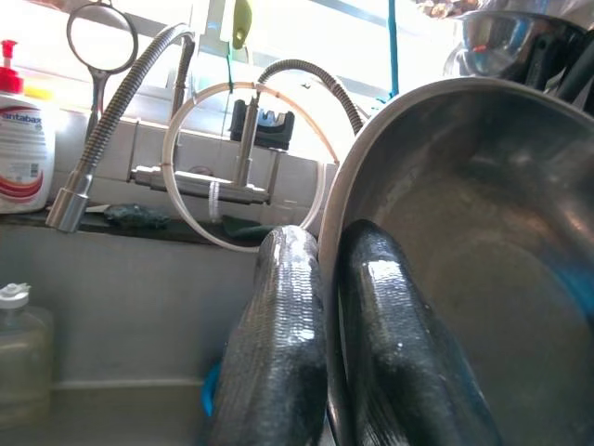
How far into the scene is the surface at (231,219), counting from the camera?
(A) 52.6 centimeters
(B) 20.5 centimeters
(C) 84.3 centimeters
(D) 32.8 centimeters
A
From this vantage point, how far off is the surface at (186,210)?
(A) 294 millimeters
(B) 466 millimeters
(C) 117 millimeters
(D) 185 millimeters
B
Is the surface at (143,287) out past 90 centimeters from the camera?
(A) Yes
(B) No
B
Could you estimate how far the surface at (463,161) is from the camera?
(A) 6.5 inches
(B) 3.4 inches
A
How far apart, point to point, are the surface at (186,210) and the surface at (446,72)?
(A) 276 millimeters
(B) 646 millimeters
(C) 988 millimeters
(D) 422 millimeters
D
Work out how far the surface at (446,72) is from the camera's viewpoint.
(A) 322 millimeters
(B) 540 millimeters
B
